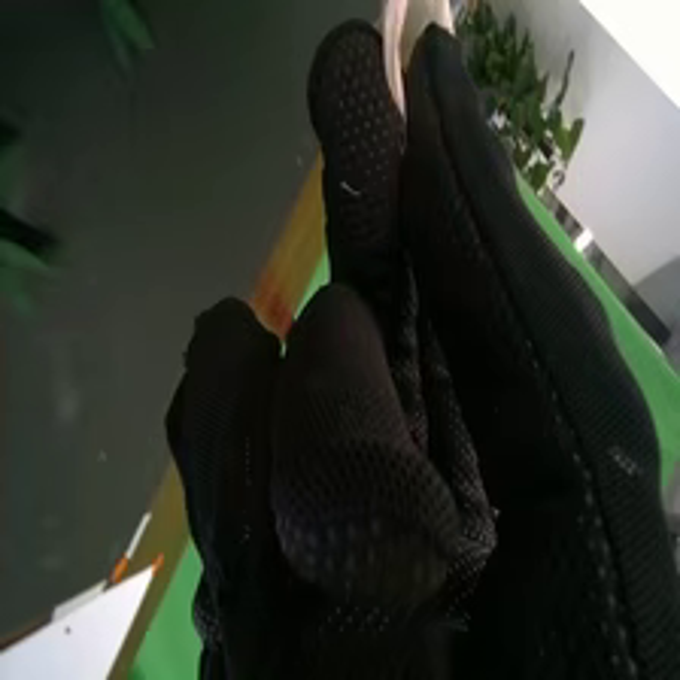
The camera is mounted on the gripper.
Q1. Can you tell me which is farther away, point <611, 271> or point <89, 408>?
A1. That's point <611, 271>.

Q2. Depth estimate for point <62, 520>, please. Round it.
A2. Roughly 18 cm.

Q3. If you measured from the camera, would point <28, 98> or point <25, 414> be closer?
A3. That's point <28, 98>.

